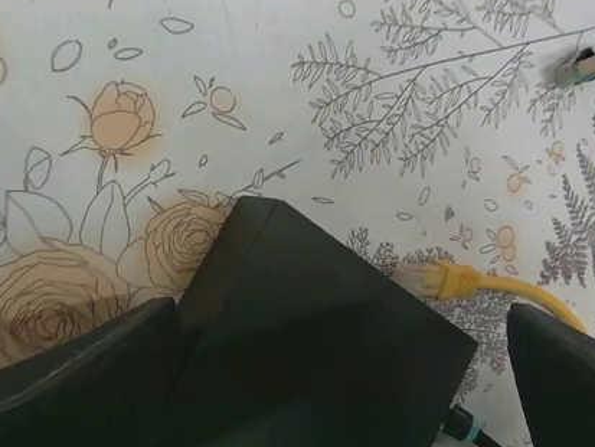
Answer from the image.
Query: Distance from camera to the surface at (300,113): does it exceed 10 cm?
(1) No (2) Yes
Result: (2)
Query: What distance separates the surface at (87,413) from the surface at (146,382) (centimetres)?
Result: 2.9 cm
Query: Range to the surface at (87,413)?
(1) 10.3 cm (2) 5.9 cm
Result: (1)
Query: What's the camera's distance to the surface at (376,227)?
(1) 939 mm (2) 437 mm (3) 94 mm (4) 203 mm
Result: (4)
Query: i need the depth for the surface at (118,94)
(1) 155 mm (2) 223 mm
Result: (1)
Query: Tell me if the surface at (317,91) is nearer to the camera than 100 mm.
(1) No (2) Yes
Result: (1)
